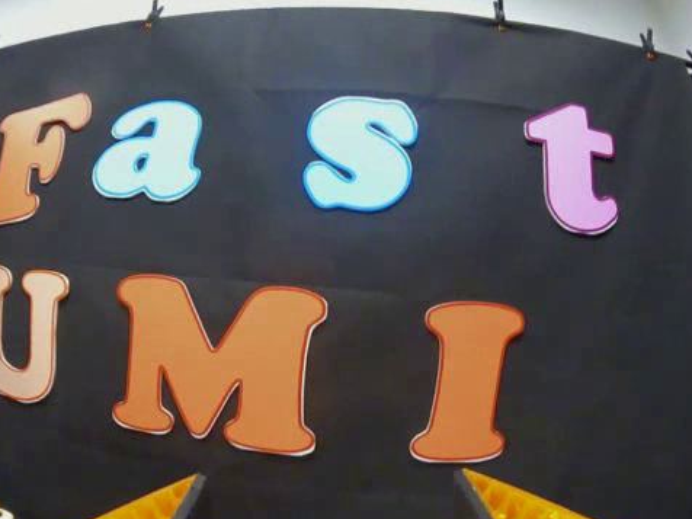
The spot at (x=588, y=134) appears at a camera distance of 30.3 inches.
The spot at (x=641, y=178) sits 29.6 inches from the camera.
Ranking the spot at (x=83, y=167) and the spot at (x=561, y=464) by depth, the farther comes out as the spot at (x=83, y=167).
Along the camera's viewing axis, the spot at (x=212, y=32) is 33.9 inches out.
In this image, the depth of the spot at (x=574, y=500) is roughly 24.8 inches.
